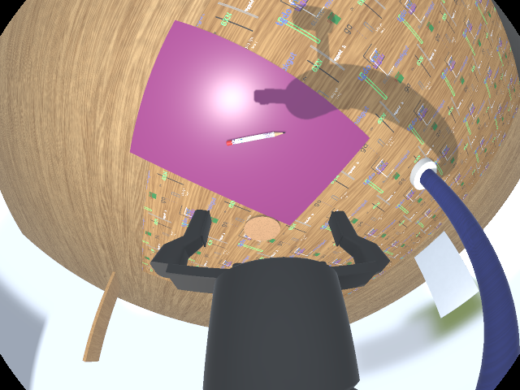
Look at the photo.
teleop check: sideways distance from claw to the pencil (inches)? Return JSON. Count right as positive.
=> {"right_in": -0.7}
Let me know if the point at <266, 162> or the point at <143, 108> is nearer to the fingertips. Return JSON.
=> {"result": "point at <266, 162>"}
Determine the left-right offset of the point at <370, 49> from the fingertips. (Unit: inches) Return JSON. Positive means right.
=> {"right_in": 7.5}
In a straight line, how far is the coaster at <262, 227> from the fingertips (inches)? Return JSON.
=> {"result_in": 14.2}
